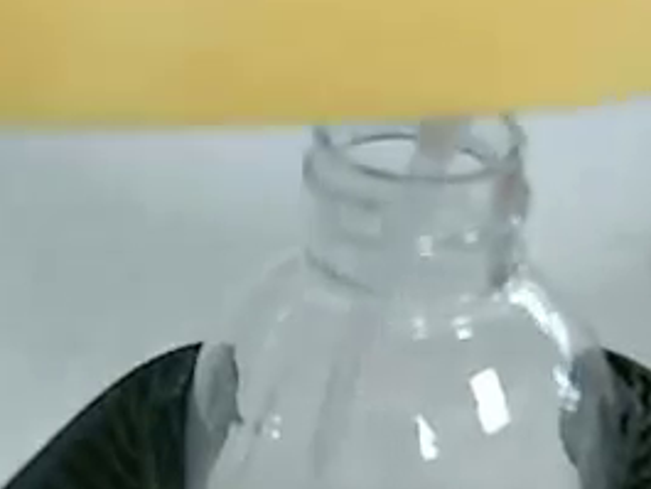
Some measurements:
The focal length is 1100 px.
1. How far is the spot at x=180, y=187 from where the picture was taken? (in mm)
Around 328 millimetres.
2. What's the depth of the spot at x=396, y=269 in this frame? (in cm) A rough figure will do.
It's about 11 centimetres away.
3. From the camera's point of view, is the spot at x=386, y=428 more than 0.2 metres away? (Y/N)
N
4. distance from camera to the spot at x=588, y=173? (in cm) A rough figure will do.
About 33 centimetres from the camera.
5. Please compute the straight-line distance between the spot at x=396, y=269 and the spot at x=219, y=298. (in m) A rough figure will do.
Looks like 0.19 metres.
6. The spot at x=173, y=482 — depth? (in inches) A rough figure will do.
5 inches or so.
